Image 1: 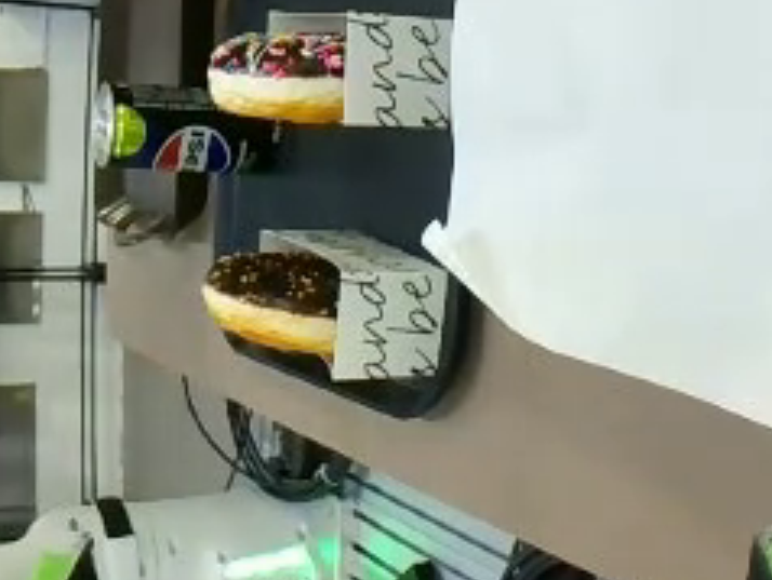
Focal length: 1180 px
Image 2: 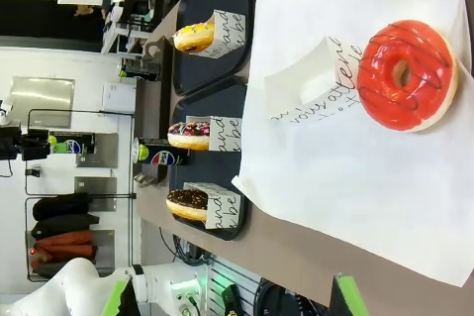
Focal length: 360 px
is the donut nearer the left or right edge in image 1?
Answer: left
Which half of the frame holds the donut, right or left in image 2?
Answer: right
